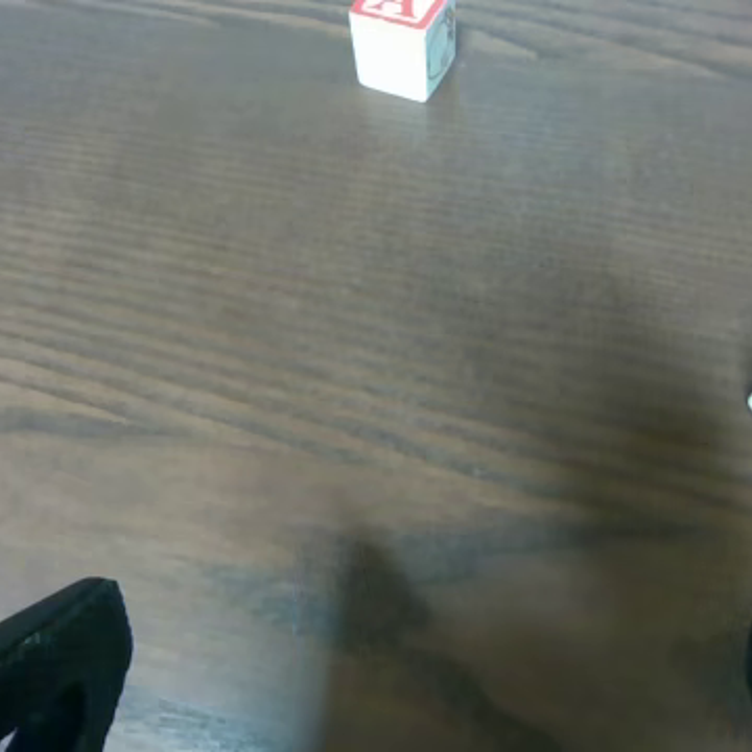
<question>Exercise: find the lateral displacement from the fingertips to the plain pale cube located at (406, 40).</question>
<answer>0.8 cm left.</answer>
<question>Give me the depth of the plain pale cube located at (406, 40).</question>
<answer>23.9 cm or so.</answer>
